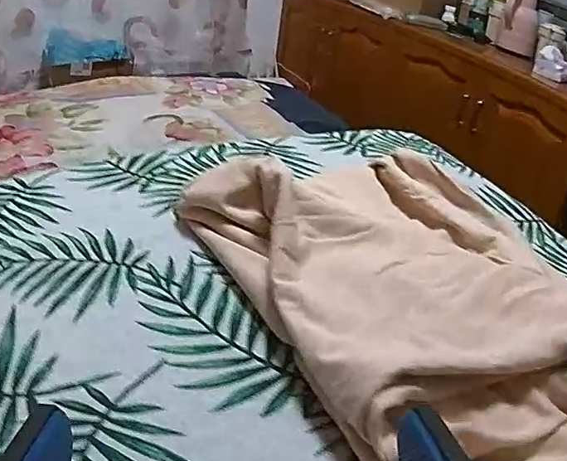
Estimate how far from the lens the point at (97,415) is.
A: 0.19 m
B: 0.35 m
A: 0.19 m
Is it the point at (361,158) or the point at (261,387) that's farther from the camera?
A: the point at (361,158)
B: the point at (261,387)
A: the point at (361,158)
what's the real distance the point at (261,387) to the point at (480,406)
A: 0.10 m
B: 0.16 m
A: 0.10 m
distance from camera to the point at (480,406)?
A: 0.85 m
B: 0.42 m
C: 0.10 m
D: 0.21 m
D: 0.21 m
